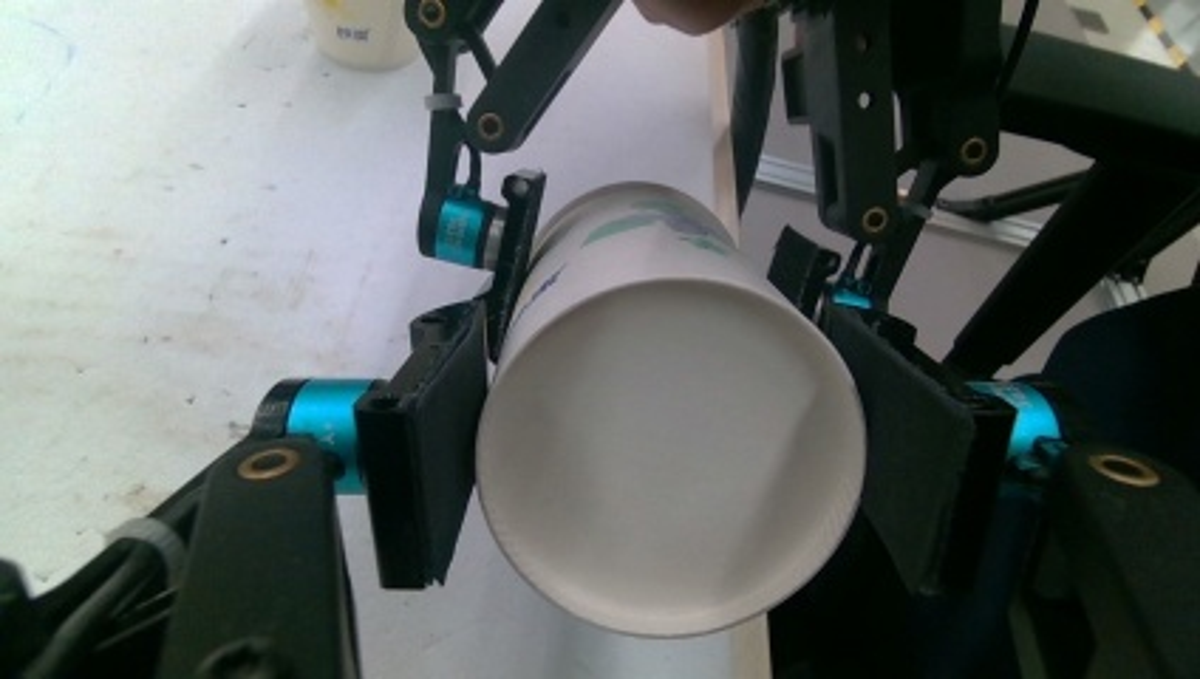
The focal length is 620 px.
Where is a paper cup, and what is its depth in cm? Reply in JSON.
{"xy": [672, 439], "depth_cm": 8.3}
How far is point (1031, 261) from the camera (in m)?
0.426
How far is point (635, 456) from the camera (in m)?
0.083
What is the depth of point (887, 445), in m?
0.086
